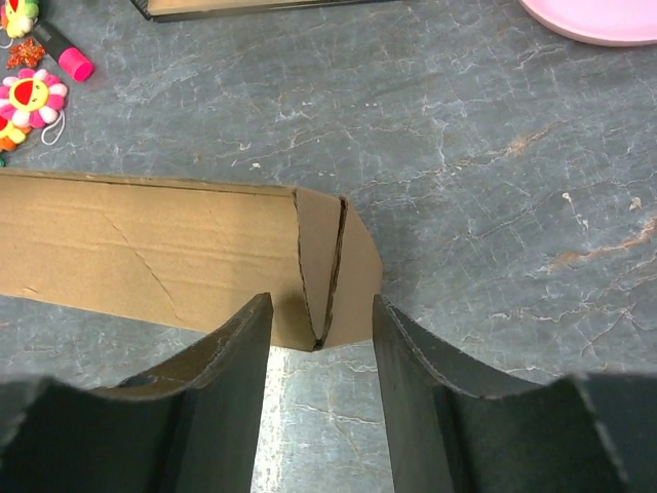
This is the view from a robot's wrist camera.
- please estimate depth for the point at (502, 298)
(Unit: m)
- Depth: 0.31 metres.
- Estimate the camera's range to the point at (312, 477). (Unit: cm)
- Roughly 31 centimetres.
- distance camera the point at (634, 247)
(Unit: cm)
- Approximately 30 centimetres.
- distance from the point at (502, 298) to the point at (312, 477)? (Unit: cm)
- Roughly 20 centimetres in a straight line.
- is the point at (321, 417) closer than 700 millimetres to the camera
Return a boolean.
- true
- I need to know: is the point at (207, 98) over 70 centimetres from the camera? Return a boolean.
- false
